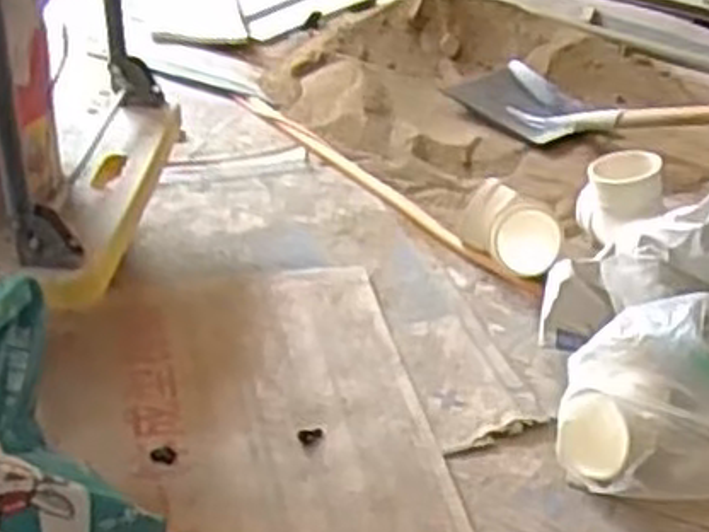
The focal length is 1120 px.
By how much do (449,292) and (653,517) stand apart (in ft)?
1.794

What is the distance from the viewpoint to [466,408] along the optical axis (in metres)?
1.516

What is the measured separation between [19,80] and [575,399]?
753mm

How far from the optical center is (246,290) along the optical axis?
1.751 metres

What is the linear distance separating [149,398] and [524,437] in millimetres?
497

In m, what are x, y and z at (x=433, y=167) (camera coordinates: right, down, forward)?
(0.154, -0.177, 2.072)

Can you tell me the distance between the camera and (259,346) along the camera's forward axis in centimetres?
165.0

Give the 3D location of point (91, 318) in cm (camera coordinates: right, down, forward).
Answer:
(-36.2, 7.9, 170.0)

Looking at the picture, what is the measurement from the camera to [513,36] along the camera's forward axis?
97.44 inches

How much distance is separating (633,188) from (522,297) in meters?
0.252

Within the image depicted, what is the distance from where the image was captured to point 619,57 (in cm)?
246.2

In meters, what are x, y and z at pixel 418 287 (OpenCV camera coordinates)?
(0.107, 0.035, 1.773)

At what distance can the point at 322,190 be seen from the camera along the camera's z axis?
6.639ft

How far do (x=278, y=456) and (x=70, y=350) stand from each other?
34.9 centimetres

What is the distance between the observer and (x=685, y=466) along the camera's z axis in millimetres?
1363

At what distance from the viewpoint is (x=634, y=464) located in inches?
52.18

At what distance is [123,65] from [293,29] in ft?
2.690

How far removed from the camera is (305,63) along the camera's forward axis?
7.838 feet
